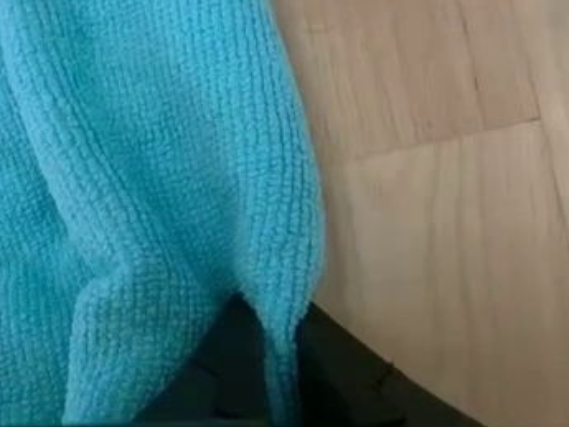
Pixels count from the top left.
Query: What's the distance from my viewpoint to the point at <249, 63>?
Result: 11.2 centimeters
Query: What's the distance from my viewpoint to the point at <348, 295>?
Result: 10.6 centimeters
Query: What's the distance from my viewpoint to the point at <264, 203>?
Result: 10.3 centimeters
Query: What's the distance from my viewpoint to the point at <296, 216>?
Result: 10.2 centimeters
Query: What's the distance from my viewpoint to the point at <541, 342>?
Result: 9.8 centimeters
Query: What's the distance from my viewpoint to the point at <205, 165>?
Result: 11.1 centimeters
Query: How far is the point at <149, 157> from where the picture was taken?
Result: 11.5 centimeters
